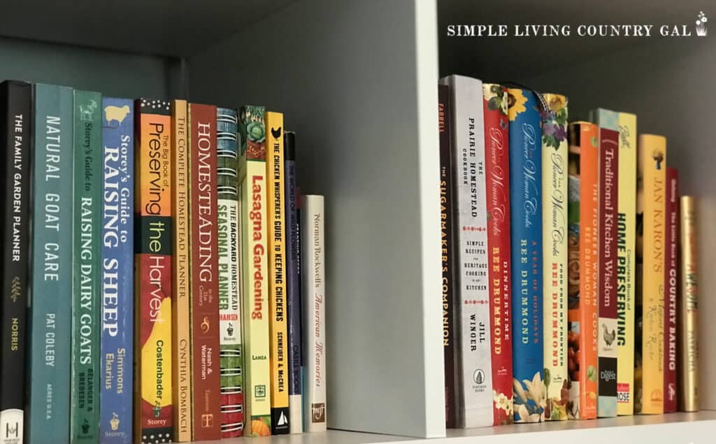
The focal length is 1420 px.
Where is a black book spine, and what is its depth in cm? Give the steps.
Position in the image: (446, 247)
Edge pixels: (443, 84), (449, 425)
Size in the image = √((449 - 443)² + (425 - 84)²) = 341 px
True size ≈ 24.7 cm
Depth = focal length × true size / size in the image = 1420 × 24.7 / 341 = 102.9 cm
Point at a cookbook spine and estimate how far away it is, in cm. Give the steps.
Position in the image: (496, 249)
Edge pixels: (493, 83), (501, 424)
Size in the image = √((501 - 493)² + (424 - 83)²) = 341 px
True size ≈ 25.3 cm
Depth = focal length × true size / size in the image = 1420 × 25.3 / 341 = 105.4 cm
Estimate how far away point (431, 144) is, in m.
0.968
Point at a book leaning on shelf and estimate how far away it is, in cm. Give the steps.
Position in the image: (314, 313)
Edge pixels: (311, 195), (316, 431)
Size in the image = √((316 - 311)² + (431 - 195)²) = 236 px
True size ≈ 16.9 cm
Depth = focal length × true size / size in the image = 1420 × 16.9 / 236 = 101.7 cm
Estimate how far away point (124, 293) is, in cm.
92.9
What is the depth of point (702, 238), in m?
1.176
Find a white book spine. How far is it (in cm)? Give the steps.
Position in the image: (472, 256)
Edge pixels: (466, 78), (475, 424)
Size in the image = √((475 - 466)² + (424 - 78)²) = 346 px
True size ≈ 25.2 cm
Depth = focal length × true size / size in the image = 1420 × 25.2 / 346 = 103.4 cm
